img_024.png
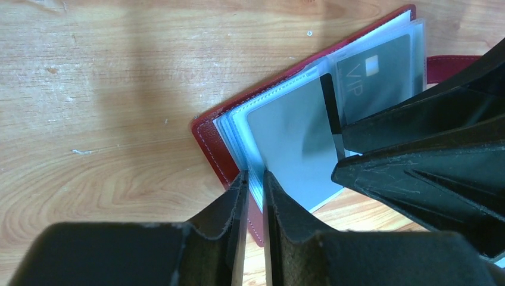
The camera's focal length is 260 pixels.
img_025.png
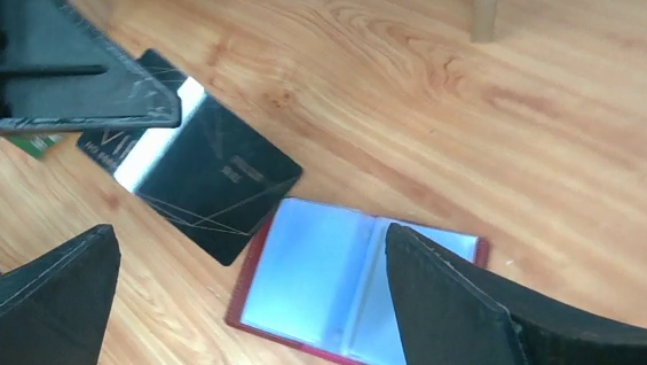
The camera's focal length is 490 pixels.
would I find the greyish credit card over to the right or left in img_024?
Right
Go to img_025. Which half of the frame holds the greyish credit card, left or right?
Left
